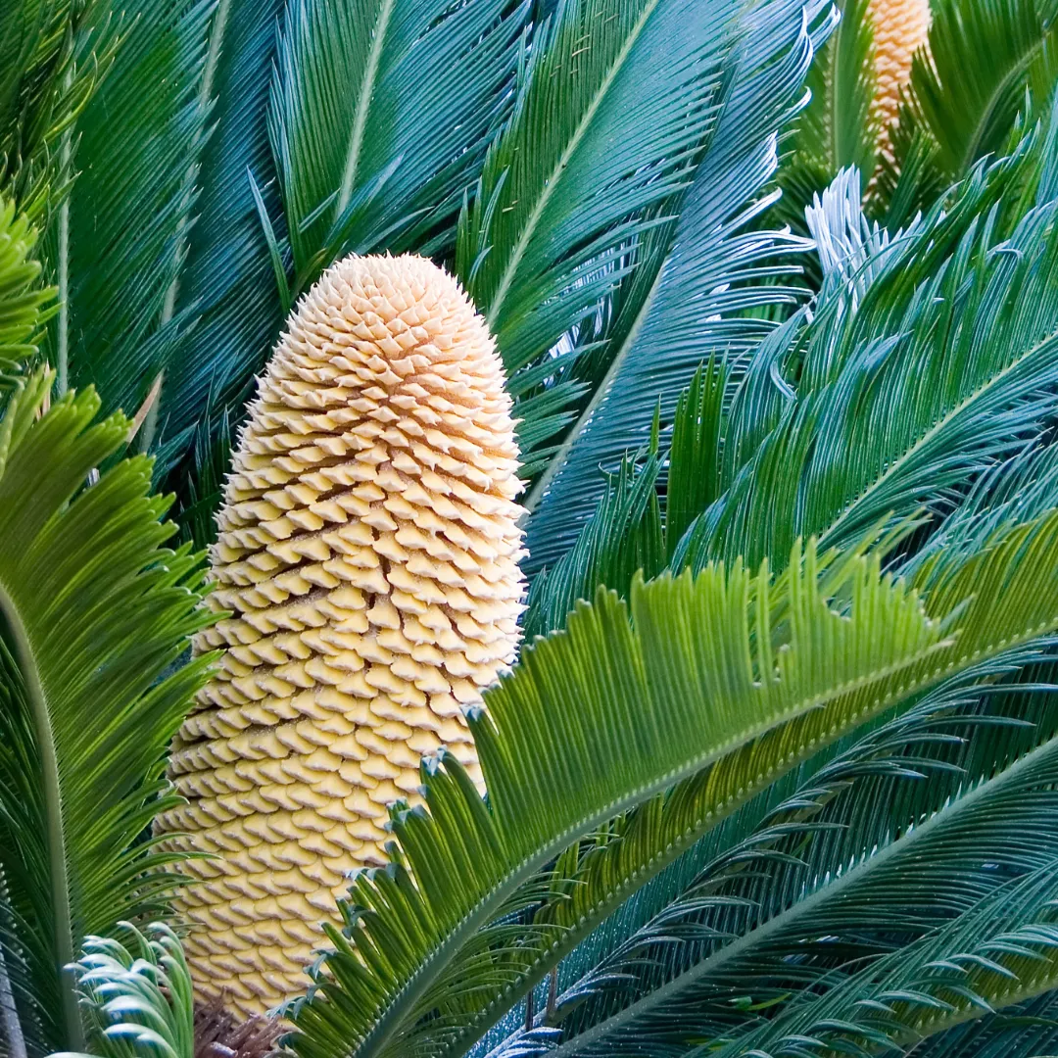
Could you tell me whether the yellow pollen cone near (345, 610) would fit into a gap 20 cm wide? Yes
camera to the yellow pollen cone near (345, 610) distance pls ~105.5 cm
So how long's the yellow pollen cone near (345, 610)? ~40.0 cm
